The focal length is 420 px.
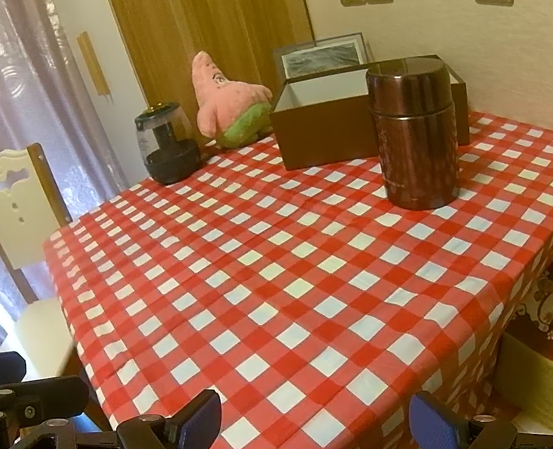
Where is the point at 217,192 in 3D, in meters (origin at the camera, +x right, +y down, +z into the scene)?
(-0.110, -0.061, 0.782)

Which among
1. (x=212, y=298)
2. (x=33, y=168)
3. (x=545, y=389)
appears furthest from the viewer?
(x=33, y=168)

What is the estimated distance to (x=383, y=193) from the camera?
0.617 meters

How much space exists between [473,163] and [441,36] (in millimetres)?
356

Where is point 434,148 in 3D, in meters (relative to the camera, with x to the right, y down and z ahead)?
(0.201, -0.103, 0.509)

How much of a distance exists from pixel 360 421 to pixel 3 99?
1.657m

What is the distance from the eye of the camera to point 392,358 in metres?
0.350

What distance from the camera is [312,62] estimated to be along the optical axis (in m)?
0.972

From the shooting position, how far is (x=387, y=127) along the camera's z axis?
1.707ft

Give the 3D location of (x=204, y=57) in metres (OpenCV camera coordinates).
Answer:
(-0.174, -0.394, 0.920)

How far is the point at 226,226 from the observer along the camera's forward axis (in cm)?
65.7

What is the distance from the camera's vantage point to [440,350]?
352 mm

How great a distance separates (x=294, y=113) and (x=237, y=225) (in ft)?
0.713

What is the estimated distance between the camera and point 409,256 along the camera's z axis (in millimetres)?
475

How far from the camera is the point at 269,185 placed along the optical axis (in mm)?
735

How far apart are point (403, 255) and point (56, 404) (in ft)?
1.361

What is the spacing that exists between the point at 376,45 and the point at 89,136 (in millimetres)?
1188

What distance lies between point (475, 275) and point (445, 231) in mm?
95

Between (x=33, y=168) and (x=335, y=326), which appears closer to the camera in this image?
(x=335, y=326)

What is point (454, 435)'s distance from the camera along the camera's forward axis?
0.089 m

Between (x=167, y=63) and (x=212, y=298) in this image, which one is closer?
(x=212, y=298)

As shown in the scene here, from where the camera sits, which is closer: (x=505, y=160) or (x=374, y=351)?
(x=374, y=351)

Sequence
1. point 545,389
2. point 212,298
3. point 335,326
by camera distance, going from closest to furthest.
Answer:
point 335,326 → point 212,298 → point 545,389
